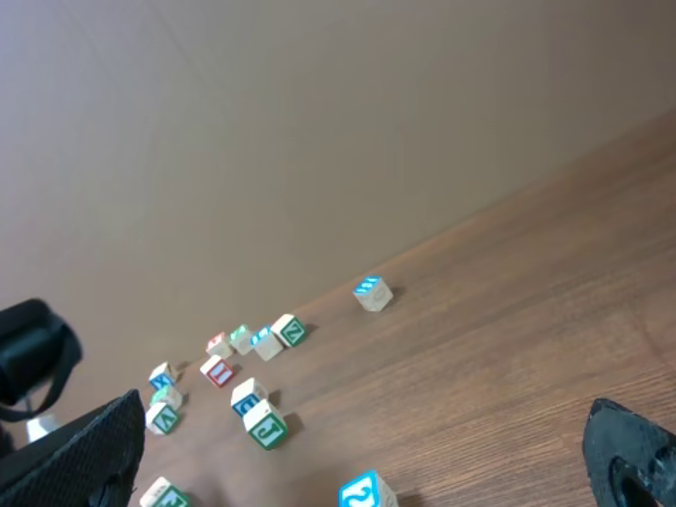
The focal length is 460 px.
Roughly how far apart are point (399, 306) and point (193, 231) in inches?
12.83

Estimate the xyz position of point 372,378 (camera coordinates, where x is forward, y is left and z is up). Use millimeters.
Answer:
(440, -34, -120)

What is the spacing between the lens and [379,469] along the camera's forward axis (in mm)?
341

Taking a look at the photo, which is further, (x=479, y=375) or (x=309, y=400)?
(x=309, y=400)

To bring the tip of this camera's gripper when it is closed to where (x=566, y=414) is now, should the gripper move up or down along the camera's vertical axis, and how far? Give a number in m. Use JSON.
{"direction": "down", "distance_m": 0.069}

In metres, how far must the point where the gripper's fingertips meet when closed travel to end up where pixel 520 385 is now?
0.271

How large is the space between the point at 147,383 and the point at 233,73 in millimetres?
547

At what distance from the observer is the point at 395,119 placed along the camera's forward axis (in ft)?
1.851

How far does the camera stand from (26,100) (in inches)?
23.94

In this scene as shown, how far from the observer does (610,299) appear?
338 mm

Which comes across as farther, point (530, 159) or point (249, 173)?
point (249, 173)

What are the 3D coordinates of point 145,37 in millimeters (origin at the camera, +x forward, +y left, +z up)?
(557, 229, 259)

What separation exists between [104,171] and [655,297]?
65.3cm

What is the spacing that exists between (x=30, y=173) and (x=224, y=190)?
27.4cm

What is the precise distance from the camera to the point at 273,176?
617 millimetres

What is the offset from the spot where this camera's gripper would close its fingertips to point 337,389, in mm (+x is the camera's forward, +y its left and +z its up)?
(364, 5, -102)

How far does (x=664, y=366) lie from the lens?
26.9 cm

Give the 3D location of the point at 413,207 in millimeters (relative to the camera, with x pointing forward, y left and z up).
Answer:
(614, -103, 62)

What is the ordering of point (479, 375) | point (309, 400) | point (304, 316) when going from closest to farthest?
1. point (479, 375)
2. point (309, 400)
3. point (304, 316)

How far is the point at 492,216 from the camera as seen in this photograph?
0.569m

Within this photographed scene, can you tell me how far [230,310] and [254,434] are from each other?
1.002 feet

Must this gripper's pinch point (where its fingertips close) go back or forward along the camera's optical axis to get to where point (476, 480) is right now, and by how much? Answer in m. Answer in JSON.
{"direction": "forward", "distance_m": 0.190}

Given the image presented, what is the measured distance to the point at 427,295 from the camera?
0.505 metres

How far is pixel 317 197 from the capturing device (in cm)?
62.4

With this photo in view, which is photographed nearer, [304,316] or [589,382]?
[589,382]

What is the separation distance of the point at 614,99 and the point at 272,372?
0.532 m

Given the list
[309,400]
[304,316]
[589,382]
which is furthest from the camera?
[304,316]
